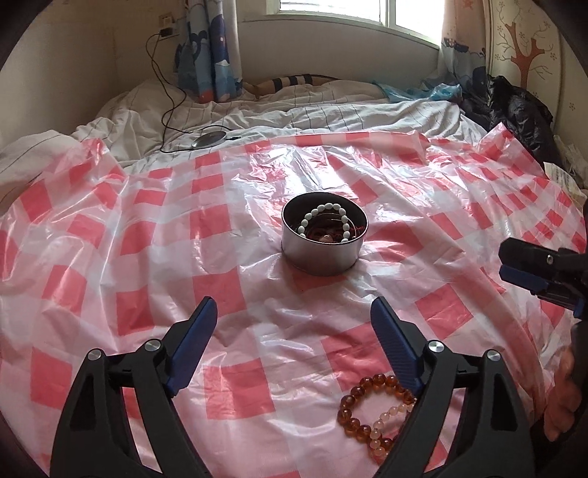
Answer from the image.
- depth reading for the spot at 110,275: 22.4 centimeters
- the spot at 172,222 camera range: 29.3 centimeters
- estimated depth of the spot at 411,224: 26.8 centimeters
- camera range to the spot at 440,265: 23.1 centimeters
- farther item, the spot at 253,431 vs the spot at 223,240: the spot at 223,240
